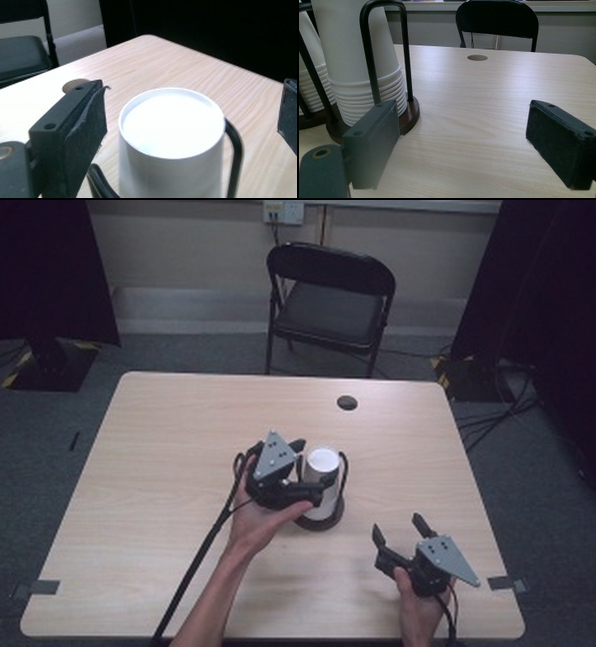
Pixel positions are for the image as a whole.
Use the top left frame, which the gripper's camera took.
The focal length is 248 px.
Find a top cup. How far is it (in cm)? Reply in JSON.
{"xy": [172, 130], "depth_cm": 13.7}
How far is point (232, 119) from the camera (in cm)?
35.9
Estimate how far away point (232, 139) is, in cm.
15.6
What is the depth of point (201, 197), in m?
0.13
